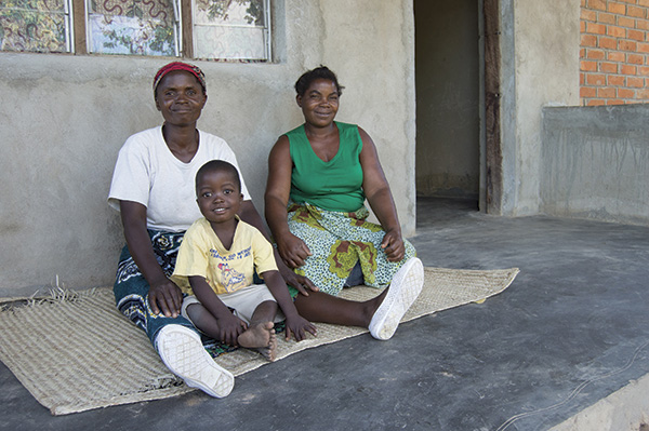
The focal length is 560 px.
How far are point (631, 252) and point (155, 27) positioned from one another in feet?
10.6

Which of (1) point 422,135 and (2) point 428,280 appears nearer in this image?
(2) point 428,280

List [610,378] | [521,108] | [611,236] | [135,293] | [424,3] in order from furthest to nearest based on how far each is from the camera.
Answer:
[424,3] → [521,108] → [611,236] → [135,293] → [610,378]

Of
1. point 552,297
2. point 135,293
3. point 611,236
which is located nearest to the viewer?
point 135,293

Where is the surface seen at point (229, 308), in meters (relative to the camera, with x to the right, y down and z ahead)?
(-0.37, 0.37, 2.21)

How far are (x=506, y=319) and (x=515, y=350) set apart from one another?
0.37 metres

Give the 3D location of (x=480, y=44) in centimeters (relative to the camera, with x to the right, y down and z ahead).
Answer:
(140, -153, 502)

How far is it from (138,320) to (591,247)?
292cm

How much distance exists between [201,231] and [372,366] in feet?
2.65

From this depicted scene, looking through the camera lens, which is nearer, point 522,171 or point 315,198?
point 315,198

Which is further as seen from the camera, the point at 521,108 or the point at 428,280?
the point at 521,108

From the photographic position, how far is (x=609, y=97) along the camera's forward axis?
5.66m

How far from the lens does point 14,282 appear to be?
9.36ft

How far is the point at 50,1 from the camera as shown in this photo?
2963mm

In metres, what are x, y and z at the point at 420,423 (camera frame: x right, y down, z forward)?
(0.26, 0.58, 1.55)

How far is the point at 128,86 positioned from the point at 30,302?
123cm

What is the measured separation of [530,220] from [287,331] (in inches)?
130

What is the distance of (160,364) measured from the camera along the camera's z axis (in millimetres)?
2004

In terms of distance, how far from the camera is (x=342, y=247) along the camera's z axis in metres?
2.70

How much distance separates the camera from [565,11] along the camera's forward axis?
5121mm

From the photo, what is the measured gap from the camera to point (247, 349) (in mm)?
2123

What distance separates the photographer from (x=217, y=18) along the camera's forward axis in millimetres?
3428

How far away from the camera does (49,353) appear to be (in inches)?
84.6
